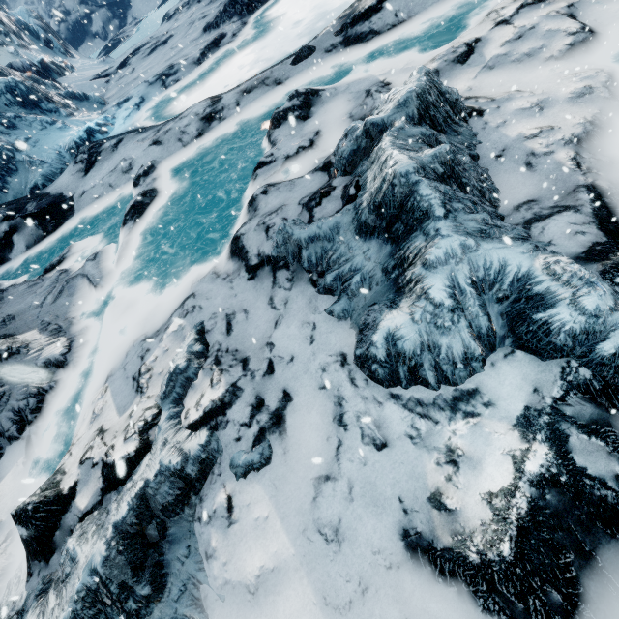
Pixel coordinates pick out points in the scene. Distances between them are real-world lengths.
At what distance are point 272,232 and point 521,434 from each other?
4.13 m

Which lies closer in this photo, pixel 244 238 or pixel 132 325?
pixel 244 238

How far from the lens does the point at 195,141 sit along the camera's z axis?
31.8 ft

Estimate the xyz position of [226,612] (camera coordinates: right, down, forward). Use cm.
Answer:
(-78, 287, 293)

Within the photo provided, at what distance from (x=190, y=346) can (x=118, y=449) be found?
5.05 ft

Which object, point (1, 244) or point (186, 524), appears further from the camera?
point (1, 244)

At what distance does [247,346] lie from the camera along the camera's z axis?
4.34 meters

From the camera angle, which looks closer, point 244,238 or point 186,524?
point 186,524

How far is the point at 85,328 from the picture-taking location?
259 inches

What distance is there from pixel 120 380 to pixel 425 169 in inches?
214

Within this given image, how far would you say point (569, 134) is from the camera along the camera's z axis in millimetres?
4094

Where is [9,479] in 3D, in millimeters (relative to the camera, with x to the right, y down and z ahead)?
(-4916, 2779, 5066)

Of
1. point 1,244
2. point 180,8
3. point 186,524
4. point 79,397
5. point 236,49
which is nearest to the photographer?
point 186,524

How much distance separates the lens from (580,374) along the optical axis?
254cm

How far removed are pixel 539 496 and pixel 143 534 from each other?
3.77 metres

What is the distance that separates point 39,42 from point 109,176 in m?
30.2

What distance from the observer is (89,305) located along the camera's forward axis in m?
7.16

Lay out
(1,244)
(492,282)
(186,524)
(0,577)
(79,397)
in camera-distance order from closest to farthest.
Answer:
(492,282) < (186,524) < (0,577) < (79,397) < (1,244)

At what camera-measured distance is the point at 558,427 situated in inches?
96.2

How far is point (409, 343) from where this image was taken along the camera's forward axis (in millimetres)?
3125

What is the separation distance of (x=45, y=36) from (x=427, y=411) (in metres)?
42.6

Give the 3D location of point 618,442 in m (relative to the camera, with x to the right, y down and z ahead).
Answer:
(2.41, 1.04, 2.42)

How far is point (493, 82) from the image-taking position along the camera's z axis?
541 centimetres
